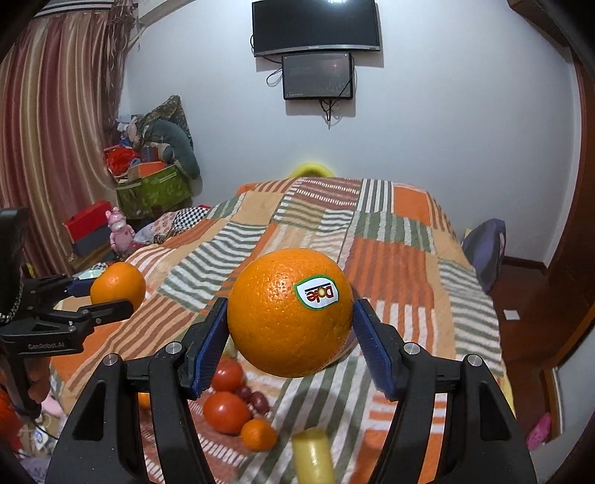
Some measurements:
### the depth at the point at column 411, row 102, in inches?
38.4

### whether the green box at column 153, row 190 is farther from the viewer than the small tangerine at column 259, row 434
Answer yes or no.
yes

### Please determine how far apart the small tangerine at column 259, row 434 and the green box at column 153, row 190 are. [inches]
61.7

### If I'm looking through this camera, how far away is the point at column 122, row 96, in inches?
52.0

